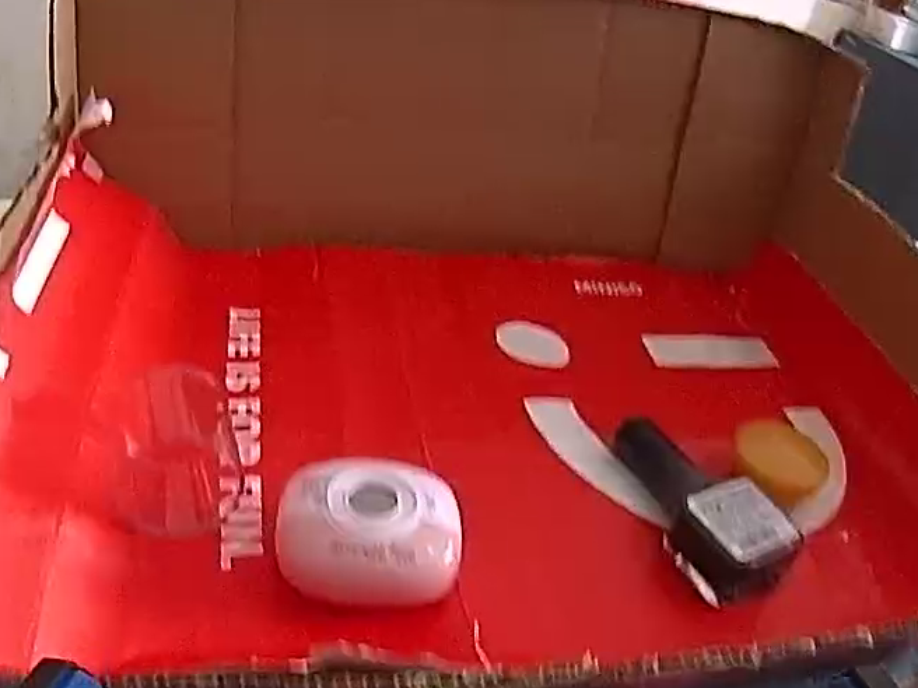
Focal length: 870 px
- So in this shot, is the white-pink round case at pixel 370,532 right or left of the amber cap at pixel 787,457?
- Left.
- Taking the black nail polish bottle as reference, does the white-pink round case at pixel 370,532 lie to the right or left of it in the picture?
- Left.
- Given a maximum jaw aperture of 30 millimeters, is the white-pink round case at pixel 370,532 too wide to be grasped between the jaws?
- Yes.
